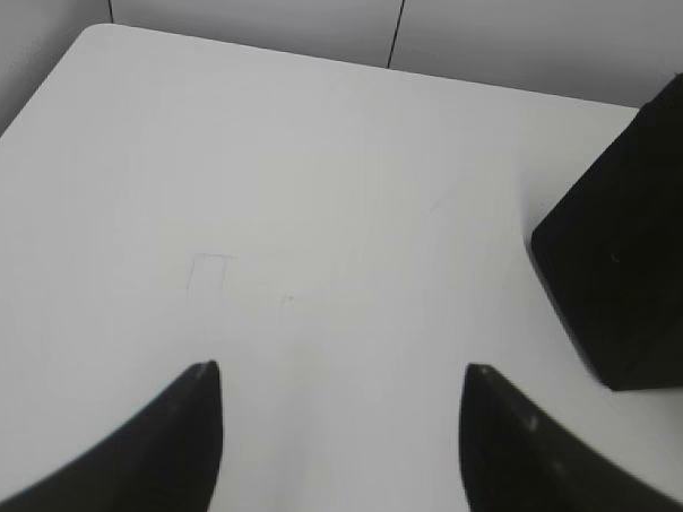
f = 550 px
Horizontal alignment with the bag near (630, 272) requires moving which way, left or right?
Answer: Right
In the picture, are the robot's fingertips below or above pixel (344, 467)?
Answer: Above
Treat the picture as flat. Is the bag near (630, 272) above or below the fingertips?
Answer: Above
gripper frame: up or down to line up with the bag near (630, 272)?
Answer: Down
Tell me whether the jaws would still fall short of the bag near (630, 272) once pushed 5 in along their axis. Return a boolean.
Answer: True
